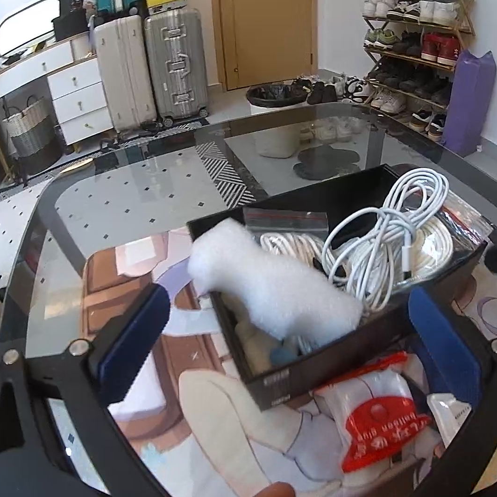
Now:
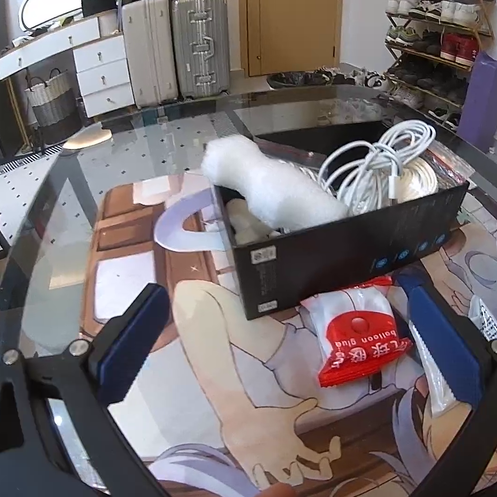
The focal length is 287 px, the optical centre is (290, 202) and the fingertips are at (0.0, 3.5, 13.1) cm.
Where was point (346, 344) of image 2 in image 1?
[367, 436]
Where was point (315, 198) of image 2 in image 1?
[326, 306]
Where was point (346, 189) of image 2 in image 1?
[357, 274]
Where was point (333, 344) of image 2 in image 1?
[353, 436]
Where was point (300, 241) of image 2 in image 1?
[315, 359]
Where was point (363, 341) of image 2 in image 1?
[383, 430]
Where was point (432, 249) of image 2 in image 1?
[445, 306]
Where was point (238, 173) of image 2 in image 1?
[235, 279]
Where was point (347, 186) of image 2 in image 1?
[358, 270]
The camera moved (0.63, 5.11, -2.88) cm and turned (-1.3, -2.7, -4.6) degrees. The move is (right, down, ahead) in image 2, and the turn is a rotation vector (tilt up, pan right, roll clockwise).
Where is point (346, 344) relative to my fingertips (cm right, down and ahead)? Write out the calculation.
Match in image 1: (367, 436)
Lens distortion: too large to triangulate
Depth by eye ~ 14.7 cm
Right of the camera ~ 3.2 cm
Down from the camera ~ 8.1 cm
Offset = (right, down, depth) - fingertips = (3.2, 8.1, 14.7) - (0.0, 3.5, 13.1) = (3.2, 4.6, 1.6) cm
Between the fingers? no
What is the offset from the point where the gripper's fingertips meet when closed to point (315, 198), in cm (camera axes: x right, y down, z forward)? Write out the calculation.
Match in image 1: (326, 306)
Lens distortion: small
Without the rotation = (326, 306) rotated by (1.3, 2.7, 4.6) degrees = (331, 302)
Disparity in y = 302 - 198 = 104 px
Pixels from centre = 302 - 202 = 100 px
Depth = (focal length * move down - pixels from centre * move ahead) / disparity = (287 * 5.11 - 100 * (-2.88)) / 104 = (1466.57 - (-288)) / 104 = 1754.57 / 104 = 16.9 cm
Right of the camera = (x - centre x) * depth / focal length = (315 - 290) * 16.9 / 287 = 1.5 cm
Down from the camera = (y - centre y) * depth / focal length = (198 - 202) * 16.9 / 287 = -0.2 cm
Offset = (right, down, depth) - fingertips = (1.5, -0.2, 16.9) - (0.0, 3.5, 13.1) = (1.5, -3.7, 3.8) cm
Between the fingers? no
